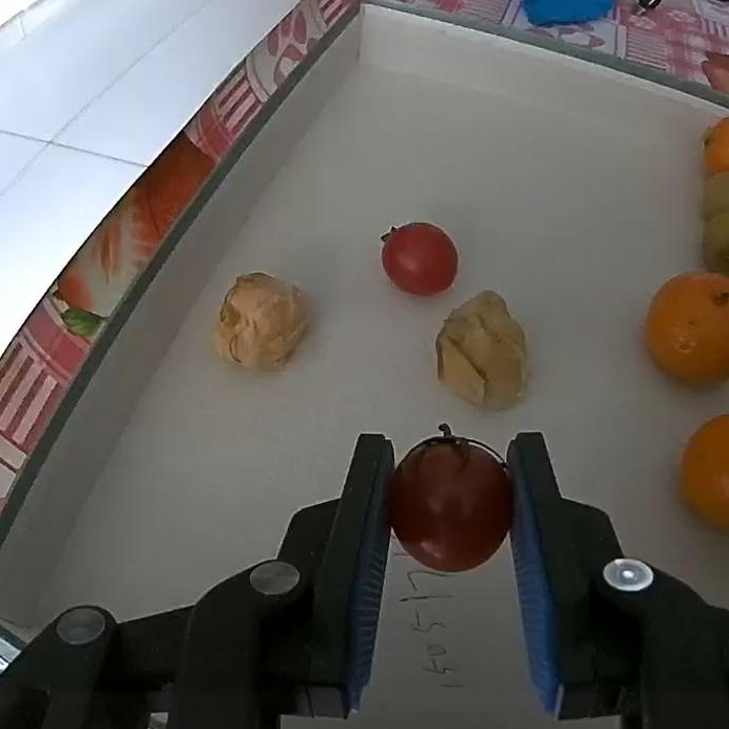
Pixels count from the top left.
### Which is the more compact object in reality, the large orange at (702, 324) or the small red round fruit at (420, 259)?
The small red round fruit

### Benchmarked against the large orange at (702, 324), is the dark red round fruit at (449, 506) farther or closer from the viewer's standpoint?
Closer

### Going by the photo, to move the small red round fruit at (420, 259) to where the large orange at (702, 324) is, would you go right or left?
Right

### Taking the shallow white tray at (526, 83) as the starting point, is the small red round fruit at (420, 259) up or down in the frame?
Down

